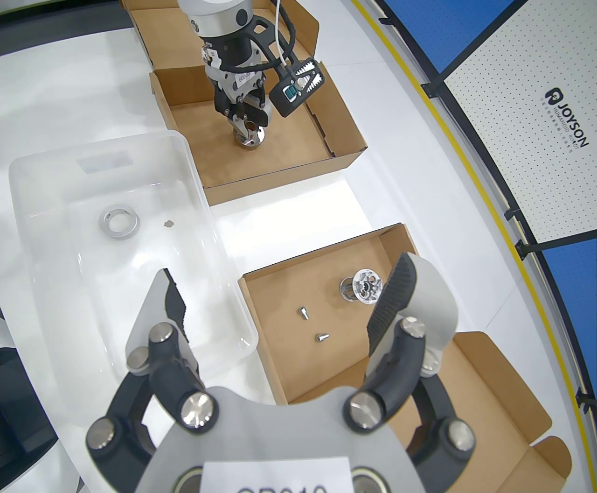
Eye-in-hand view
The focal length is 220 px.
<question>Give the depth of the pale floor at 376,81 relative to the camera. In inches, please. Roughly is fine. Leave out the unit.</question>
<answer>60</answer>
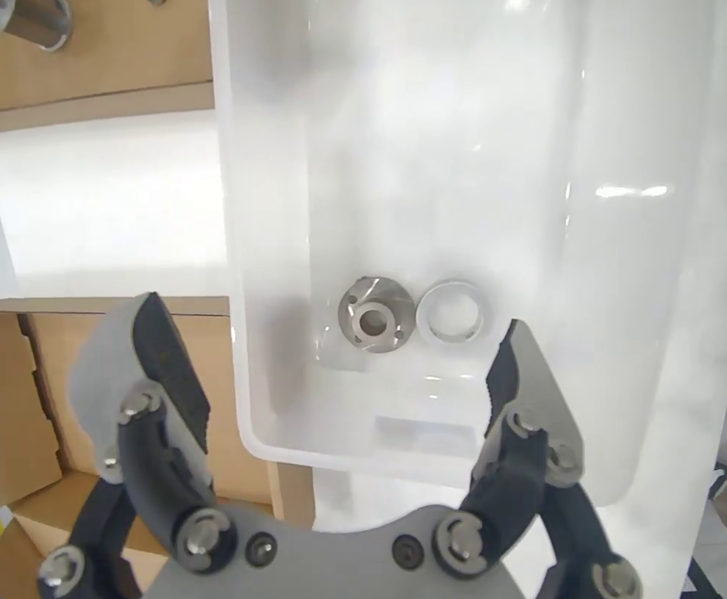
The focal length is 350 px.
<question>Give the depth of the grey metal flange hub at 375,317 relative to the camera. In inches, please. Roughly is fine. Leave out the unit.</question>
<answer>10</answer>
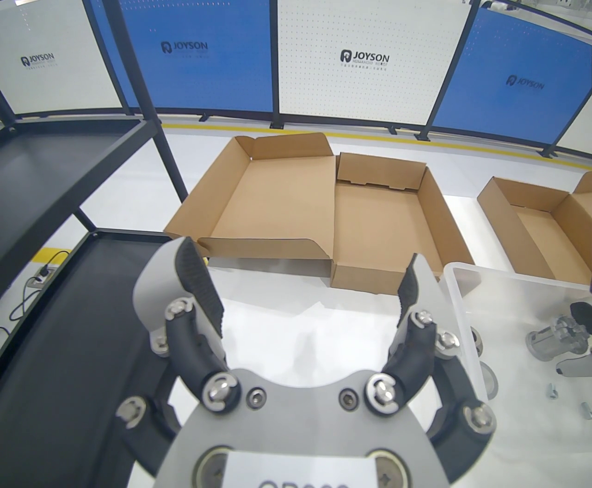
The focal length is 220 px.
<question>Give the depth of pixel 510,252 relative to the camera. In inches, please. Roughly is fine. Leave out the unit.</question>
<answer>16</answer>
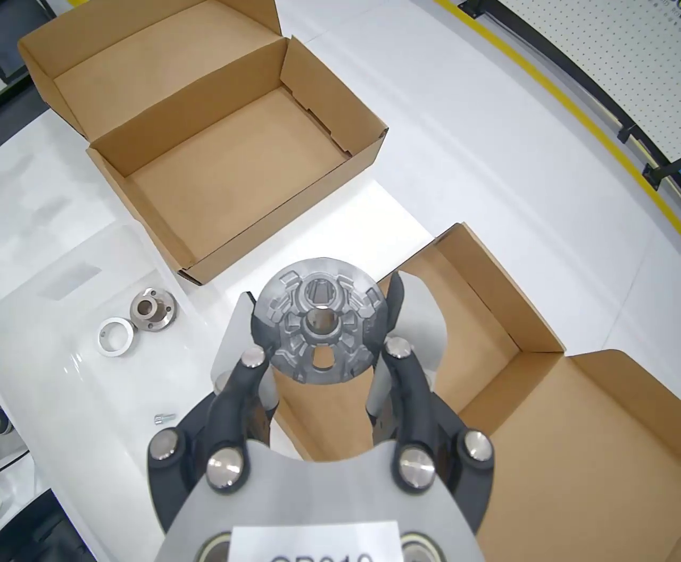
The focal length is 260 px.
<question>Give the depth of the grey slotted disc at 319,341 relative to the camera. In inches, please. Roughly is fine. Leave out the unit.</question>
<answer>4</answer>
